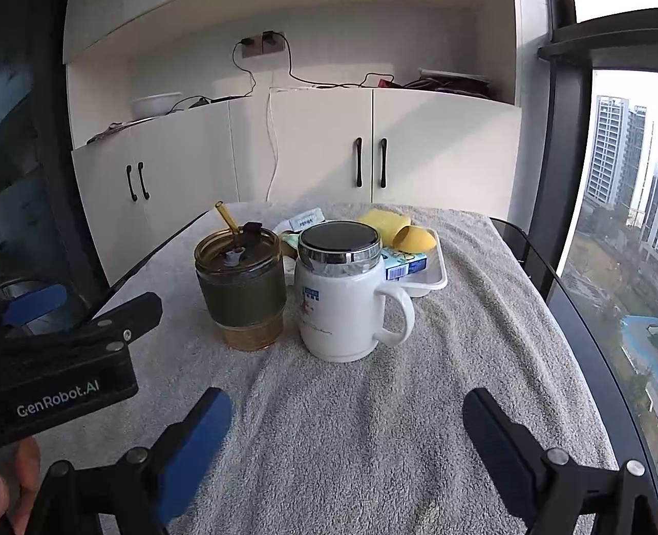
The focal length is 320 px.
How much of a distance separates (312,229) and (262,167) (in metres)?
0.609

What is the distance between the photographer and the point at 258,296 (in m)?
0.286

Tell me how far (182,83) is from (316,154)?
0.854m

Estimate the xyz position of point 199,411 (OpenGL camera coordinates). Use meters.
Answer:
(-0.043, -0.046, -0.089)

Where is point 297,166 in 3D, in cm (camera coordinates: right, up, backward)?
(-8.6, 27.1, -81.1)

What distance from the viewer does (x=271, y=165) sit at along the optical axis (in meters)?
0.820

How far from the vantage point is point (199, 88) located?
1096 mm

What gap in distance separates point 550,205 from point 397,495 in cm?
78.0

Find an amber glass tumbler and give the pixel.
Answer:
[241,290]

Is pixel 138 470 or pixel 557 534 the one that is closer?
pixel 557 534

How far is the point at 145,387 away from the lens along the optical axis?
0.898 feet

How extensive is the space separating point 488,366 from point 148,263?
22.77 inches

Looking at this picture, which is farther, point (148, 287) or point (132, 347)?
point (148, 287)

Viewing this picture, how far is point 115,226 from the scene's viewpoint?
100.8 centimetres

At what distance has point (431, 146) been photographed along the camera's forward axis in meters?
0.719

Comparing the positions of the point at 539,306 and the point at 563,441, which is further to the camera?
the point at 539,306

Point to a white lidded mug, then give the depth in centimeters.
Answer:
(345, 290), 26.3 centimeters

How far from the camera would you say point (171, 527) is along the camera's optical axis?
0.150 metres

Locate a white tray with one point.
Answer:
(434, 278)

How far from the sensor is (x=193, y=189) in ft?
2.919
